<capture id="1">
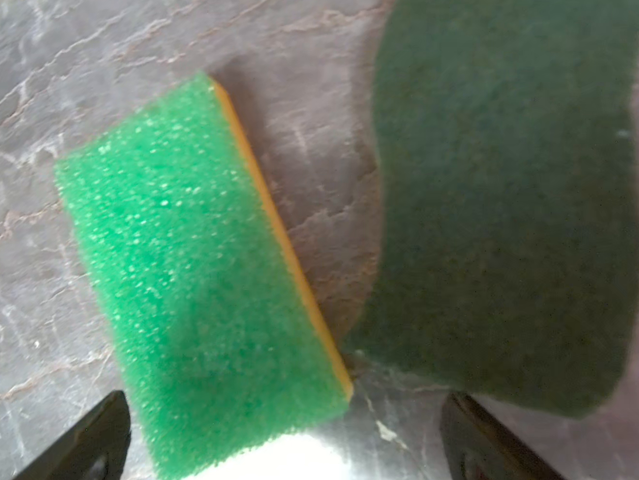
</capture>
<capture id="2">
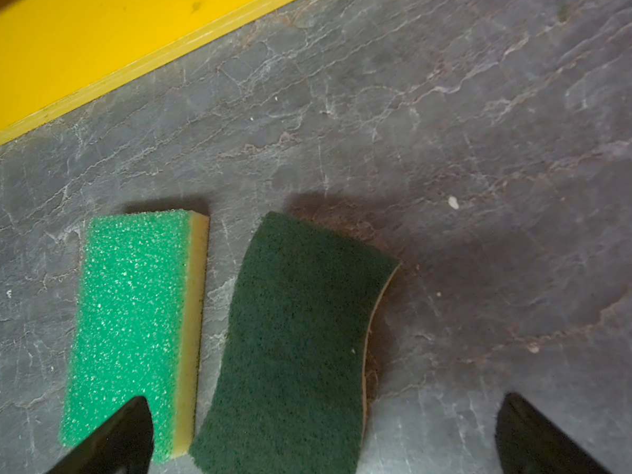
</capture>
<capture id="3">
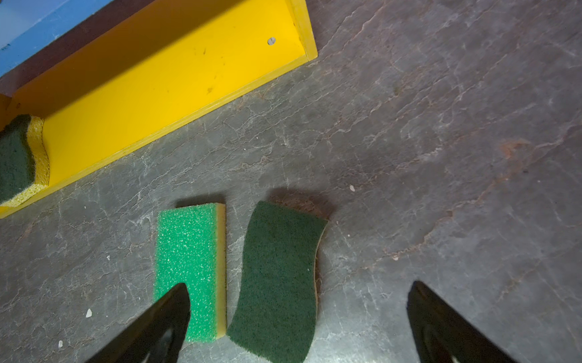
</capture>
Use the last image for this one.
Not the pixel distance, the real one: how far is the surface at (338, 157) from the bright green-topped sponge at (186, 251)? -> approx 0.17 meters
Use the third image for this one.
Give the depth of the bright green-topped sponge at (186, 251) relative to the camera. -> 0.22 meters.
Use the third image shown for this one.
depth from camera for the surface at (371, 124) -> I'd say 0.21 meters.
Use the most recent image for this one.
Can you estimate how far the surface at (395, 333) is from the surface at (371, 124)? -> Around 0.17 meters.
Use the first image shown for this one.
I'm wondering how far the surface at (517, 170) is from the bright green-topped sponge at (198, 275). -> They're about 0.11 meters apart.
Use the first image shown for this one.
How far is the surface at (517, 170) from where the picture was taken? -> 0.12 meters from the camera.
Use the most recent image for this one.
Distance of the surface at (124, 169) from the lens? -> Close to 0.30 meters.
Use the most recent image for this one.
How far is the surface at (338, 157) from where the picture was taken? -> It's roughly 0.22 meters from the lens.
